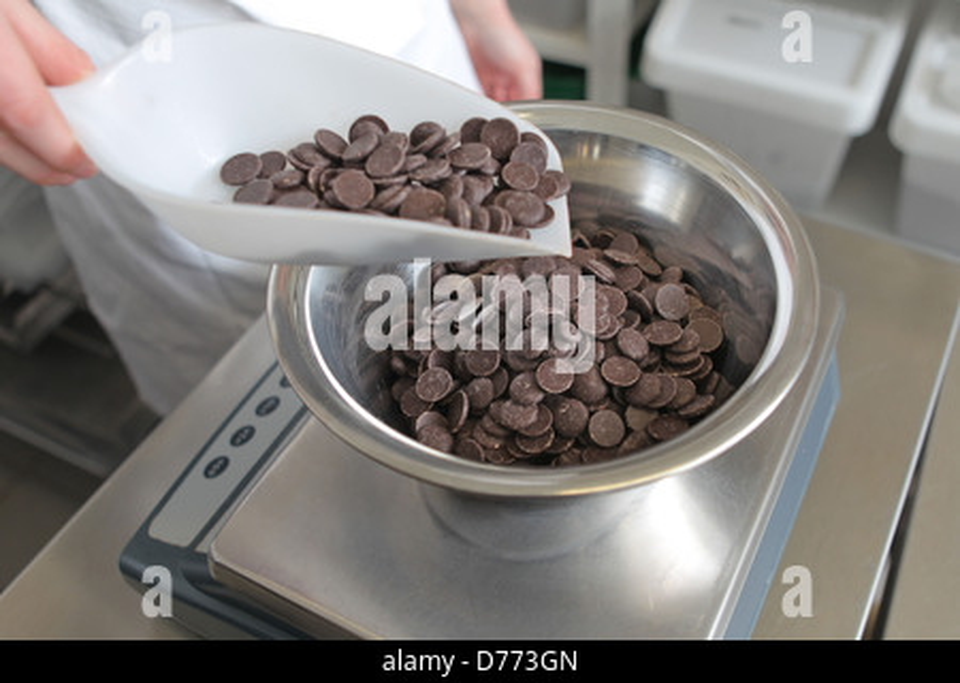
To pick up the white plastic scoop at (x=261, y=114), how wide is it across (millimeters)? Looks like 98mm.
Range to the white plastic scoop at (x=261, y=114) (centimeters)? 59.0cm from the camera.
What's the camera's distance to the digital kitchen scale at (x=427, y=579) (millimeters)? That's 560mm.
